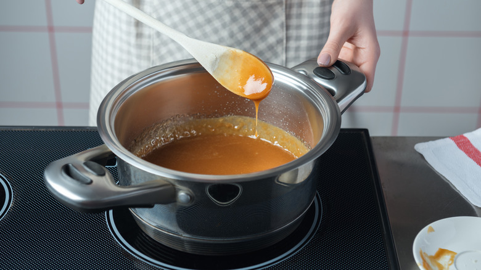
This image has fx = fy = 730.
### distance from camera to the saucepan located at [207, 195]? Reply in plain English.
Measured from the camera, the saucepan located at [207, 195] is 585 mm away.

### Which of the point at [378, 227] and the pot handle located at [99, 184] is the camera farther from? Reply in plain English.
Of the point at [378, 227] and the pot handle located at [99, 184], the camera is farther from the point at [378, 227].

### The point at [329, 231] is how far from the camera? Reply in plain English.
From where the picture was taken, the point at [329, 231] is about 671 mm away.

